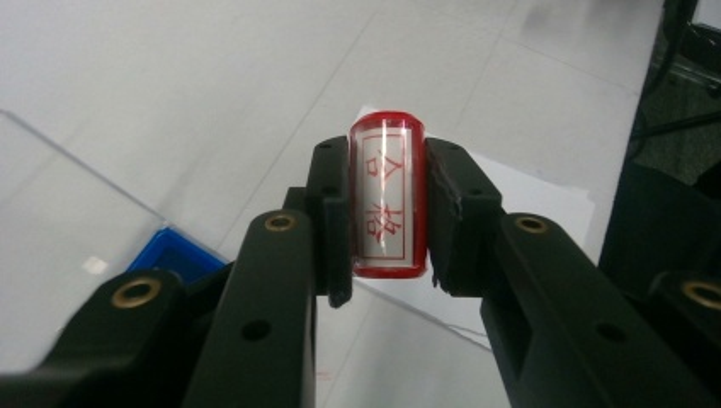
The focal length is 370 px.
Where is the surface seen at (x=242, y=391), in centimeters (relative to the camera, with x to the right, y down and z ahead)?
(-1.4, 2.3, 4.5)

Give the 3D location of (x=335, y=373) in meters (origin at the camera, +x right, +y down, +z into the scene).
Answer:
(-0.013, 0.086, 0.188)

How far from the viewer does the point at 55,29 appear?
0.848 feet

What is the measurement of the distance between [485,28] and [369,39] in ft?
0.295

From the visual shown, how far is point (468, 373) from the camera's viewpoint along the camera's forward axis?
0.626 feet

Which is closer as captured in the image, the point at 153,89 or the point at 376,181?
the point at 376,181

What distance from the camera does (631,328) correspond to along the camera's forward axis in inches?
2.11

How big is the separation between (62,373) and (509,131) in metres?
0.252

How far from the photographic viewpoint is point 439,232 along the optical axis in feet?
0.311

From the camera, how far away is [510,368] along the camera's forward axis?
0.072m

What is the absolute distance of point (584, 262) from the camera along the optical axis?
0.068 meters

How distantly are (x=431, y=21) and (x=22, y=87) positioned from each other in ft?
0.934

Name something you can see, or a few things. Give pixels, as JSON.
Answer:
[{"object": "clear plate", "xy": [51, 221]}]

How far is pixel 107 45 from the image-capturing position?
0.256 m

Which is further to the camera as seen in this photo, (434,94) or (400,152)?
(434,94)

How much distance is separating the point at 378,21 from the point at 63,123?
22.4 cm

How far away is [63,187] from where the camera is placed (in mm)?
217

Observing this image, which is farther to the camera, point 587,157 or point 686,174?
point 686,174
